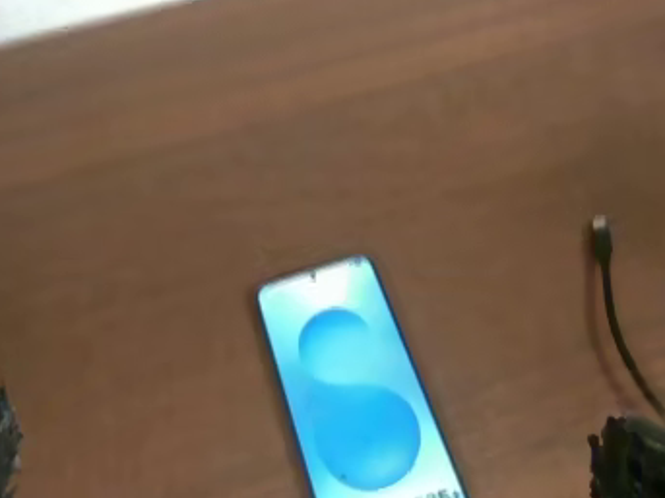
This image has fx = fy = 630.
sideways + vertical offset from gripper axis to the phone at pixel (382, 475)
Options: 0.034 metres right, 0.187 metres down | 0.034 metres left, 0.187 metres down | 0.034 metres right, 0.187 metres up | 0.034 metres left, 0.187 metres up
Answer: 0.034 metres right, 0.187 metres down
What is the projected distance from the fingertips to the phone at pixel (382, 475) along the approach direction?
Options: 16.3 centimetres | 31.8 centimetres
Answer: 16.3 centimetres
